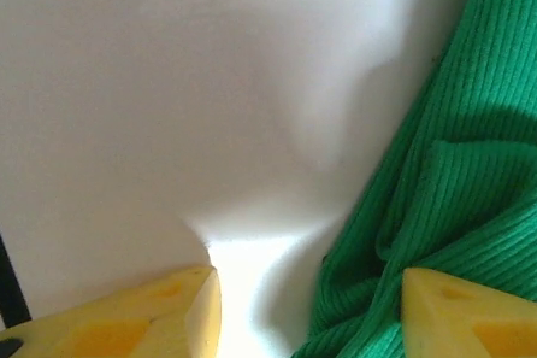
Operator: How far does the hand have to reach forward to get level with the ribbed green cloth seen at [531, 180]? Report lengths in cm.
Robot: 0.7
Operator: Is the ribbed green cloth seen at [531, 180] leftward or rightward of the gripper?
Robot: right
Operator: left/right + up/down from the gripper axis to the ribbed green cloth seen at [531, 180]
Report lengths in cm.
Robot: 4.2 right, 2.1 up
